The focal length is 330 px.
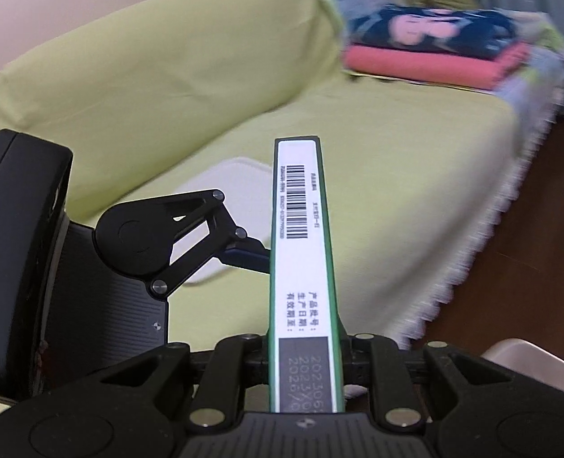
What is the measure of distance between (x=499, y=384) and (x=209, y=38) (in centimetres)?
90.8

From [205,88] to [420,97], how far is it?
1.738 feet

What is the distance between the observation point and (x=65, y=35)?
0.59 metres

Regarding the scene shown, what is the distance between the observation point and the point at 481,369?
0.07 m

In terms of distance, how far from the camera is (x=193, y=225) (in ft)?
0.59

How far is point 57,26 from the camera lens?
74.5 cm

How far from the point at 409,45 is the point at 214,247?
90.5 cm

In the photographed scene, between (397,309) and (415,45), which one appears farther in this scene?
(415,45)

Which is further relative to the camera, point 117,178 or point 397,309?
point 117,178

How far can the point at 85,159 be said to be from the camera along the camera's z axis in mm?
688

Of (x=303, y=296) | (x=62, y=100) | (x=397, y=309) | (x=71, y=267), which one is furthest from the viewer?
(x=62, y=100)

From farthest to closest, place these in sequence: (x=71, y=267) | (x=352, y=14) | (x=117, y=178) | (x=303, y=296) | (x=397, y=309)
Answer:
(x=352, y=14)
(x=117, y=178)
(x=397, y=309)
(x=71, y=267)
(x=303, y=296)

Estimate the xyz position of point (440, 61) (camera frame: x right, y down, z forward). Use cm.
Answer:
(41.2, -45.3, 74.1)

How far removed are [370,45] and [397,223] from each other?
2.435ft

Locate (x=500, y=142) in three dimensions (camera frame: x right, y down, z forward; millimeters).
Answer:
(473, -197, 606)

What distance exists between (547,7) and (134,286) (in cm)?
182.9

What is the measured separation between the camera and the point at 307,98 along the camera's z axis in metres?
0.91

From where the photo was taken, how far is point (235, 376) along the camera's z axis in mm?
76

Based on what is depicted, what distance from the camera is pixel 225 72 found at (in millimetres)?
809

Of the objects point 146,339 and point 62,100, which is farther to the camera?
point 62,100

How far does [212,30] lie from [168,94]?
0.21 m

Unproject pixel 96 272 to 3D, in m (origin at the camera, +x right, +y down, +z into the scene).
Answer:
(-0.086, 0.019, 0.137)

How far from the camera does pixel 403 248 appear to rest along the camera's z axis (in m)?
0.46
